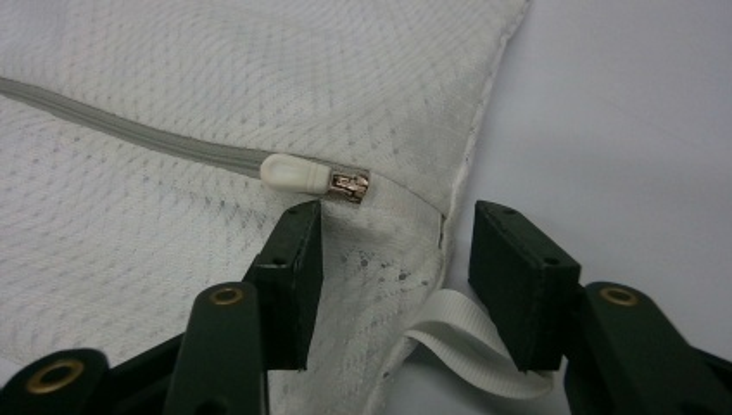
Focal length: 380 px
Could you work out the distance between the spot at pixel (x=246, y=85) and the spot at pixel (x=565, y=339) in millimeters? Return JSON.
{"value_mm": 140}

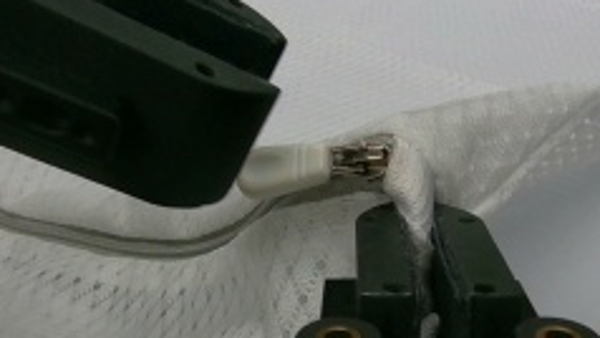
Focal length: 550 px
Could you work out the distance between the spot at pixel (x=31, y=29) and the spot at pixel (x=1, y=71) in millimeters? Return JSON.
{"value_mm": 8}

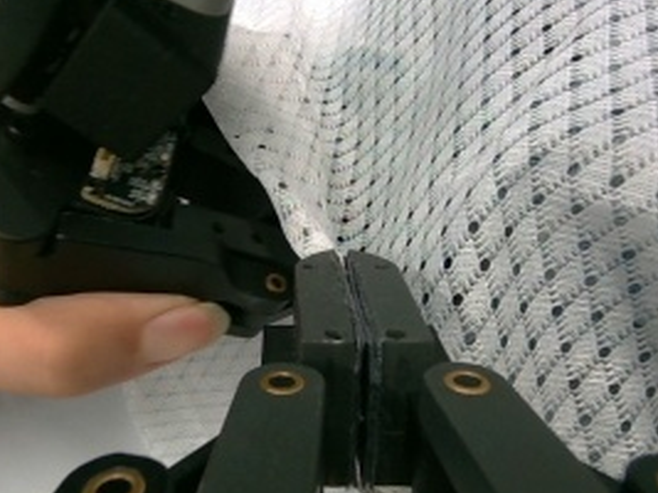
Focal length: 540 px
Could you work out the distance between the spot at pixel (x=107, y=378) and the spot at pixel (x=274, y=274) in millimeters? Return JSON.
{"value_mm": 43}

